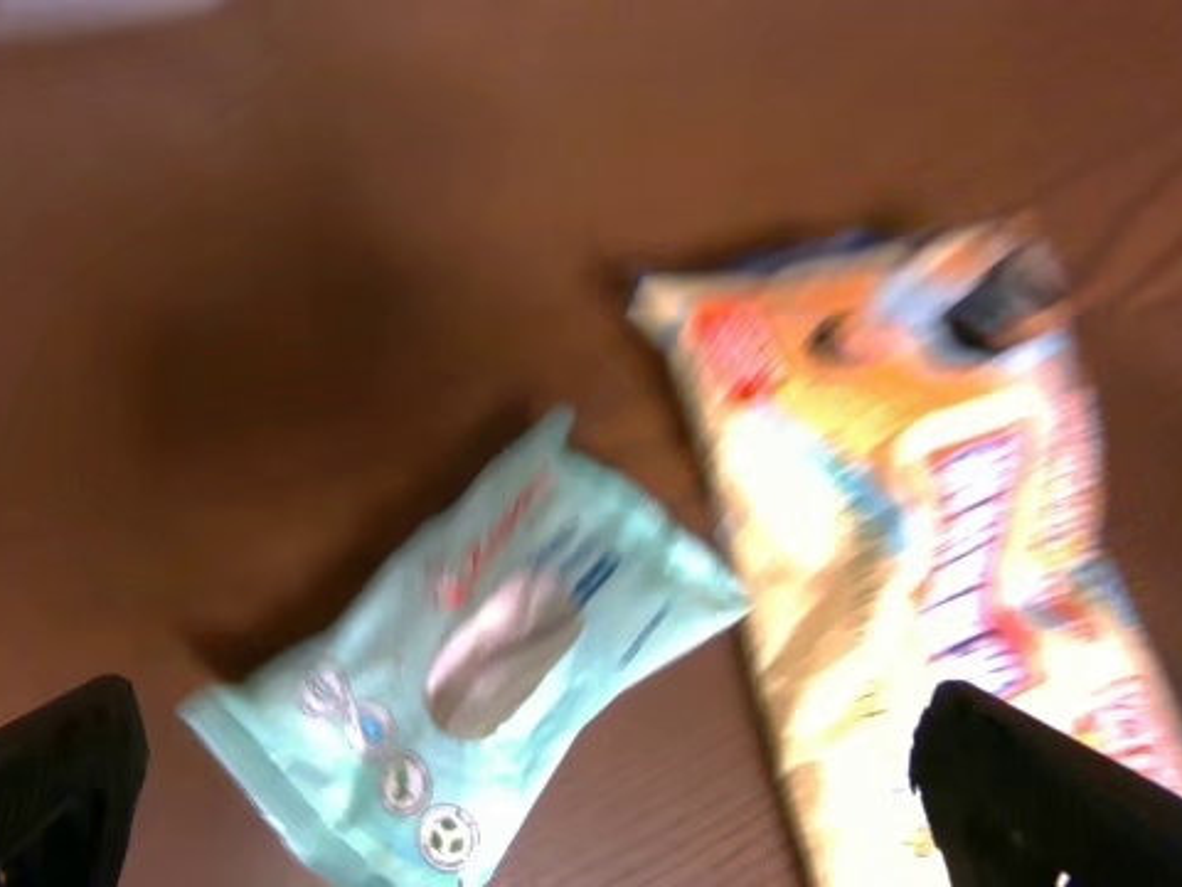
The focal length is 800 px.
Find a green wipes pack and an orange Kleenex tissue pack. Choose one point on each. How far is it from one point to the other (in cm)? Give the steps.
Green wipes pack: pixel (390, 737), depth ≈ 17.3 cm
Orange Kleenex tissue pack: pixel (890, 397), depth ≈ 19.5 cm
Gap in the image plane ≈ 14.0 cm
Depth gap = 19.5 - 17.3 = 2.2 cm
Straight-line distance = √(gap in the image plane² + depth gap²) = √(14.0² + 2.2²) = 14.2 cm
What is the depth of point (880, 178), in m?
0.277
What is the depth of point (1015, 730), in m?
0.080
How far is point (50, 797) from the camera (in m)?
0.080
